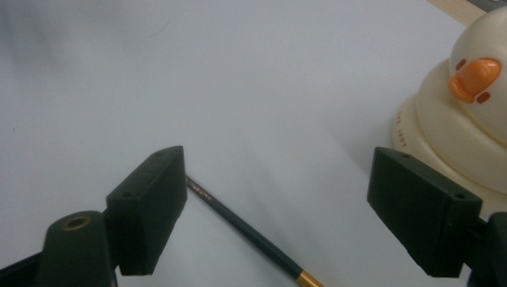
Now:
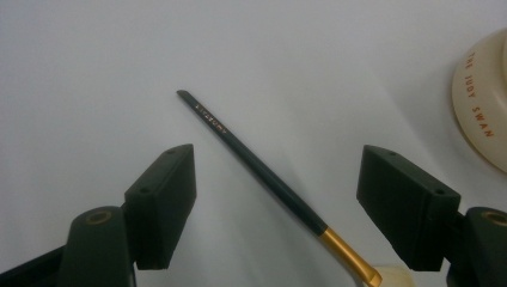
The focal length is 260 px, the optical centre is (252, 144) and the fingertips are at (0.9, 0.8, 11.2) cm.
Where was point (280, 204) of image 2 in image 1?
[260, 255]
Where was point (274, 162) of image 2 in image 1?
[255, 221]
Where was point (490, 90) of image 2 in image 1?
[416, 138]
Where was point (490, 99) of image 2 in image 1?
[417, 147]
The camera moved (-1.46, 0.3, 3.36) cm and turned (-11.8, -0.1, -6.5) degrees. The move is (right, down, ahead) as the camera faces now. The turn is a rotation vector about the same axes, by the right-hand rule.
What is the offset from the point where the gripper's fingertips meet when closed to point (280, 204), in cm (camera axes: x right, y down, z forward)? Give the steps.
In image 1: (260, 255)
Lens distortion: small
With the camera's turn undone = (260, 255) rotated by (11.8, 0.1, 6.5) degrees = (251, 196)
Disparity in x = 251 − 280 = -29 px
Pixels from centre = 251 − 252 = -1 px
Depth = (focal length × move right − pixels from centre × move ahead) / disparity = (260 × (-1.46) − (-1) × 3.36) / (-29) = (-379.6 − (-3.36)) / (-29) = -376.24 / (-29) = 13.0 cm
Right of the camera = (x − centre x) × depth / focal length = (280 − 252) × 13.0 / 260 = 1.4 cm
Down from the camera = (y − centre y) × depth / focal length = (204 − 144) × 13.0 / 260 = 3.0 cm
Offset = (right, down, depth) − fingertips = (1.4, 3.0, 13.0) − (0.9, 0.8, 11.2) = (0.5, 2.2, 1.8) cm
Between the fingers? no
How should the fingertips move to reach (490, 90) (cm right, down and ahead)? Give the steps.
In image 1: (416, 138)
Lens distortion: small
With the camera's turn undone = (416, 138) rotated by (11.8, 0.1, 6.5) degrees = (422, 103)
Disparity in x = 422 − 490 = -68 px
Pixels from centre = 422 − 252 = 170 px
Depth = (focal length × move right − pixels from centre × move ahead) / disparity = (260 × (-1.46) − 170 × 3.36) / (-68) = (-379.6 − 571.2) / (-68) = -950.8 / (-68) = 14.0 cm
Right of the camera = (x − centre x) × depth / focal length = (490 − 252) × 14.0 / 260 = 12.8 cm
Down from the camera = (y − centre y) × depth / focal length = (90 − 144) × 14.0 / 260 = -2.9 cm
Offset = (right, down, depth) − fingertips = (12.8, -2.9, 14.0) − (0.9, 0.8, 11.2) = (11.9, -3.7, 2.8) cm
Between the fingers? no
